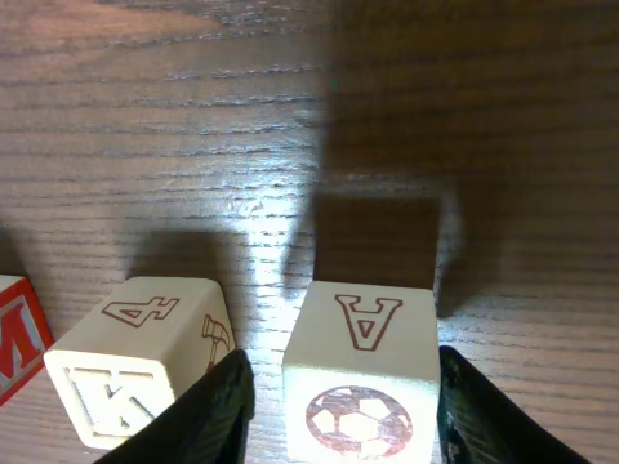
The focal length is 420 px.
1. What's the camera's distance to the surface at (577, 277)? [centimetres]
9.2 centimetres.
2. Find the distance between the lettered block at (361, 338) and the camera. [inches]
3.4 inches.
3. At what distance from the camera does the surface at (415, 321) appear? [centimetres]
9.1 centimetres.
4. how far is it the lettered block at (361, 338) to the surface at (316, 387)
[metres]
0.013 metres.
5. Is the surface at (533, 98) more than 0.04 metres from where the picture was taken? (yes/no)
Yes.
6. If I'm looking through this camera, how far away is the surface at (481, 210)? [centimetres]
9.0 centimetres.
